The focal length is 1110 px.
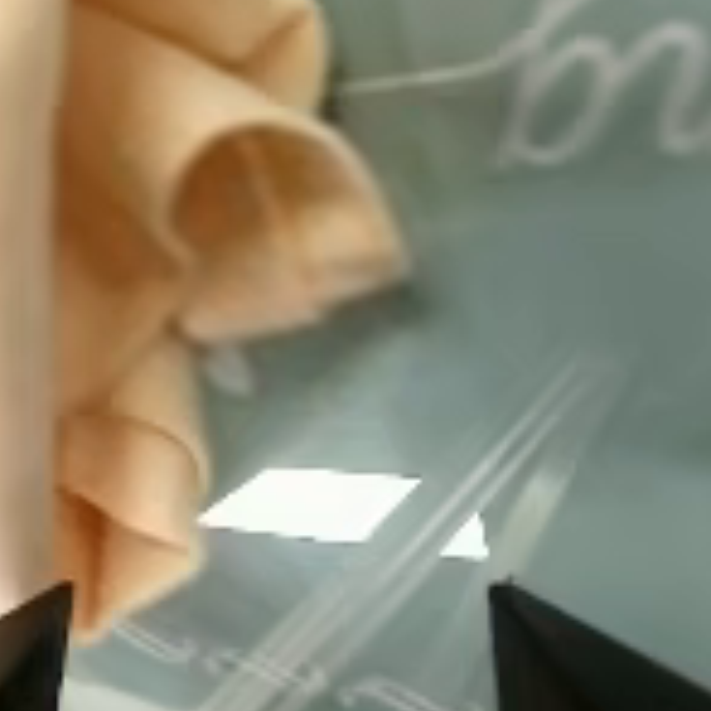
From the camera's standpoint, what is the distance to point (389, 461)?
0.202 metres

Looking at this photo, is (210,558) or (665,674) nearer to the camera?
(665,674)

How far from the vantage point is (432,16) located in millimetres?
161

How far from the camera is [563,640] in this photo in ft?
0.553

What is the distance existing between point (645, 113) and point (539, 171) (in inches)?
0.68

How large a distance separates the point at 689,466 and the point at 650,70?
5.9cm

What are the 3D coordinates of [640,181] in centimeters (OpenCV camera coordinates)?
(3.9, -2.4, 15.5)

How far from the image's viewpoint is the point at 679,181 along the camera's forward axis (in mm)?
153

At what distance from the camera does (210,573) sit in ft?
0.806

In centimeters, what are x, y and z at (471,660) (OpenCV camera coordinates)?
(2.2, 5.9, 21.4)

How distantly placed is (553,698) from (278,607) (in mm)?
86

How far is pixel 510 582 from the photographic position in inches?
7.83

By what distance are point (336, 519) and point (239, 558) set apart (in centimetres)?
3.3

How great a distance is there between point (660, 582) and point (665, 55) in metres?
0.084

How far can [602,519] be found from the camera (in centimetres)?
18.3

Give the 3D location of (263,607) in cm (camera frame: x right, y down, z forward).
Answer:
(-2.0, 5.5, 24.1)

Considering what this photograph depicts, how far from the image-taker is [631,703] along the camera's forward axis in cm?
14.5

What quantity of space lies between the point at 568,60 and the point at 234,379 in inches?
3.59

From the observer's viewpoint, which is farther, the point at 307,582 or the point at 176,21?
the point at 307,582

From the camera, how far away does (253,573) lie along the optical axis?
23.7cm
